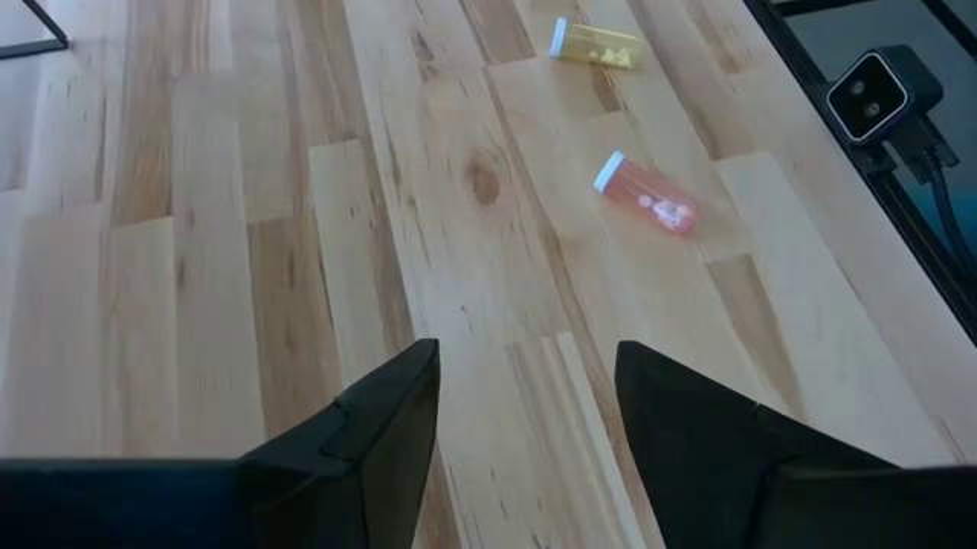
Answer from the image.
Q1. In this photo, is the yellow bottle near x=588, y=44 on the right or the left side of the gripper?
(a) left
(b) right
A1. b

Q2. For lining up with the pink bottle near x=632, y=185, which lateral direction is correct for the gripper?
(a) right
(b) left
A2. a

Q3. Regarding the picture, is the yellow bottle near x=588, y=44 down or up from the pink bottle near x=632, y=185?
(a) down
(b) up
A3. b

